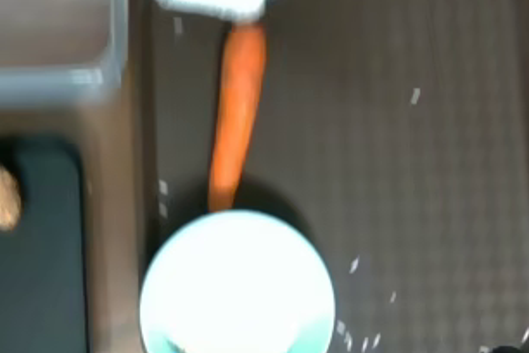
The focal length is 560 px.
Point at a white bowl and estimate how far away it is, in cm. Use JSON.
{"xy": [241, 248], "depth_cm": 36.3}
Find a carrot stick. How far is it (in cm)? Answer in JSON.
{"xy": [244, 49], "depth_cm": 38.1}
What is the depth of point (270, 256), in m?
0.366
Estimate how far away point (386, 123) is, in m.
0.407
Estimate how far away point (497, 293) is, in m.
0.402
